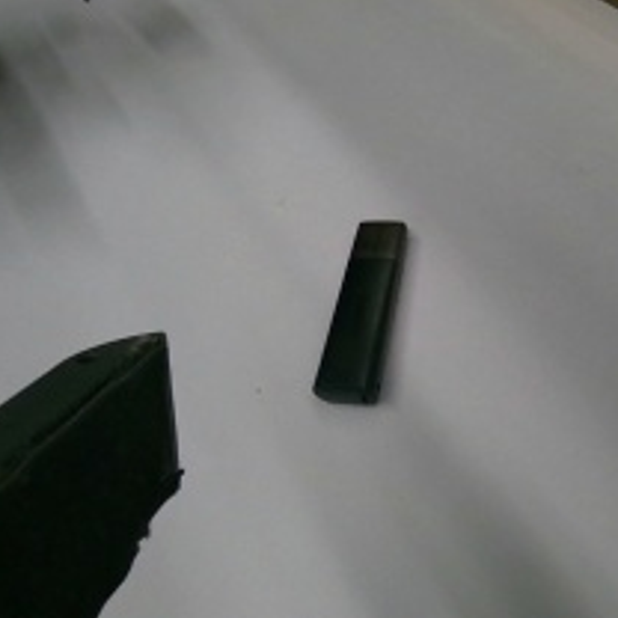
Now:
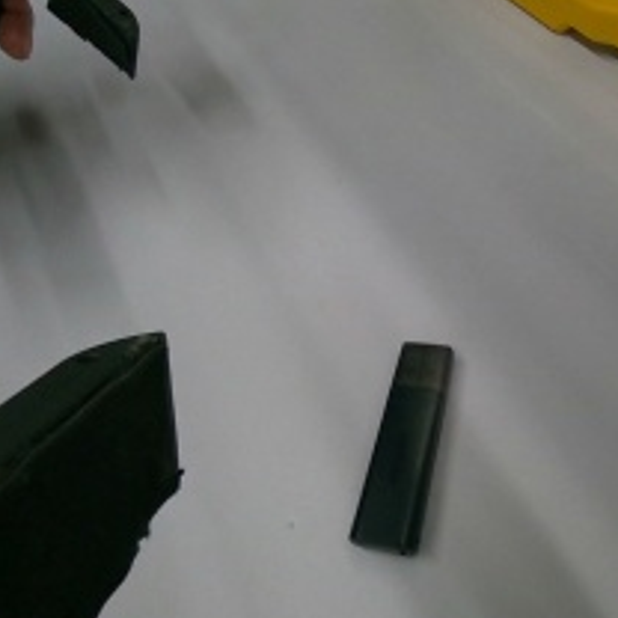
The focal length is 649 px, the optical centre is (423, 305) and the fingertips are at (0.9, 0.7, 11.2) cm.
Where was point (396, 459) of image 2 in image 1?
[356, 317]
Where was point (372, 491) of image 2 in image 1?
[335, 345]
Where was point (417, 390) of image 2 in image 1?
[373, 261]
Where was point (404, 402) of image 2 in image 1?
[362, 271]
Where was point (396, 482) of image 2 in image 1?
[356, 336]
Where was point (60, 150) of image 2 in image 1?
[19, 87]
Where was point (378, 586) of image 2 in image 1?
[343, 433]
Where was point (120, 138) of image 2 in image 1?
[78, 73]
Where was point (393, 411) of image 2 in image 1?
[351, 279]
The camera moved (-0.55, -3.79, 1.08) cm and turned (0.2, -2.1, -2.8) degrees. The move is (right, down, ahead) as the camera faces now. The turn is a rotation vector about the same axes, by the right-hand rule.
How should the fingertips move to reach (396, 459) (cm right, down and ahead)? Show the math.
In image 1: (356, 317)
Lens distortion: small
With the camera's turn undone = (356, 317) rotated by (-0.2, 2.1, 2.8) degrees = (379, 317)
Disparity in y = 317 - 459 = -142 px
Pixels from centre = 317 - 305 = 12 px
Depth = (focal length * move down - pixels from centre * move ahead) / disparity = (649 * (-3.79) - 12 * 1.08) / (-142) = (-2459.71 - 12.96) / (-142) = -2472.67 / (-142) = 17.4 cm
Right of the camera = (x - centre x) * depth / focal length = (396 - 423) * 17.4 / 649 = -0.7 cm
Down from the camera = (y - centre y) * depth / focal length = (459 - 305) * 17.4 / 649 = 4.1 cm
Offset = (right, down, depth) - fingertips = (-0.7, 4.1, 17.4) - (0.9, 0.7, 11.2) = (-1.6, 3.4, 6.2) cm
Between the fingers? no
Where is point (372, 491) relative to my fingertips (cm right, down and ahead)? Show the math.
In image 1: (335, 345)
Lens distortion: small
With the camera's turn undone = (335, 345) rotated by (-0.2, 2.1, 2.8) degrees = (357, 343)
Disparity in y = 343 - 491 = -148 px
Pixels from centre = 343 - 305 = 38 px
Depth = (focal length * move down - pixels from centre * move ahead) / disparity = (649 * (-3.79) - 38 * 1.08) / (-148) = (-2459.71 - 41.04) / (-148) = -2500.75 / (-148) = 16.9 cm
Right of the camera = (x - centre x) * depth / focal length = (372 - 423) * 16.9 / 649 = -1.3 cm
Down from the camera = (y - centre y) * depth / focal length = (491 - 305) * 16.9 / 649 = 4.8 cm
Offset = (right, down, depth) - fingertips = (-1.3, 4.8, 16.9) - (0.9, 0.7, 11.2) = (-2.2, 4.1, 5.7) cm
Between the fingers? no
